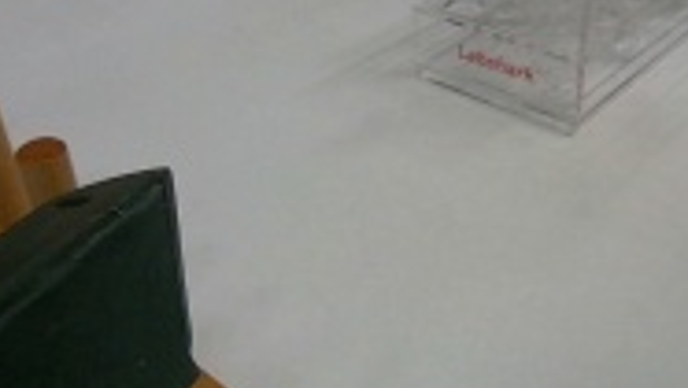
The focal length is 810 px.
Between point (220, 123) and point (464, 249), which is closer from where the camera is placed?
point (464, 249)

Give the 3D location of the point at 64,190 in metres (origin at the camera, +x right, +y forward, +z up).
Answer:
(-0.058, 0.186, 0.001)

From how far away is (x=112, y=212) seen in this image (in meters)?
0.09

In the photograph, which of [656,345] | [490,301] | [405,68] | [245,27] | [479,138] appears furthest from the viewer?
[245,27]

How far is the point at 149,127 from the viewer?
0.33 meters

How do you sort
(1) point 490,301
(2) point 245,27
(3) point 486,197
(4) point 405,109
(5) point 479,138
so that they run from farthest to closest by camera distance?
(2) point 245,27, (4) point 405,109, (5) point 479,138, (3) point 486,197, (1) point 490,301

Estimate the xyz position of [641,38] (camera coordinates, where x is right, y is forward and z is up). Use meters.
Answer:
(0.138, 0.354, 0.072)

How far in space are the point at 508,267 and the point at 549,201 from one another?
1.47 inches

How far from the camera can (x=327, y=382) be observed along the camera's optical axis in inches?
8.56

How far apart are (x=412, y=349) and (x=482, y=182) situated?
0.08m

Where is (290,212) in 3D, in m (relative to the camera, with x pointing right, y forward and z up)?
(-0.016, 0.279, -0.006)

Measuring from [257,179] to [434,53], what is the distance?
11.1 cm

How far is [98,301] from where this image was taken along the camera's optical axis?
8.1 cm

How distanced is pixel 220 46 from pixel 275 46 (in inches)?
0.99

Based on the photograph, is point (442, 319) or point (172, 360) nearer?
point (172, 360)

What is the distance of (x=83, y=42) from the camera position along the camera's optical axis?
396mm

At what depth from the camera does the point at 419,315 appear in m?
0.23

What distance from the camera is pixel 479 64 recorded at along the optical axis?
0.32 m

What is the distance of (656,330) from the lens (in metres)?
0.22

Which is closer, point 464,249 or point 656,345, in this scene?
point 656,345

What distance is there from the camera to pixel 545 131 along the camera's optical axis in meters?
0.30

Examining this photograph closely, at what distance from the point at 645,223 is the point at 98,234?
21.1cm

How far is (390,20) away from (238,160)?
0.421 feet
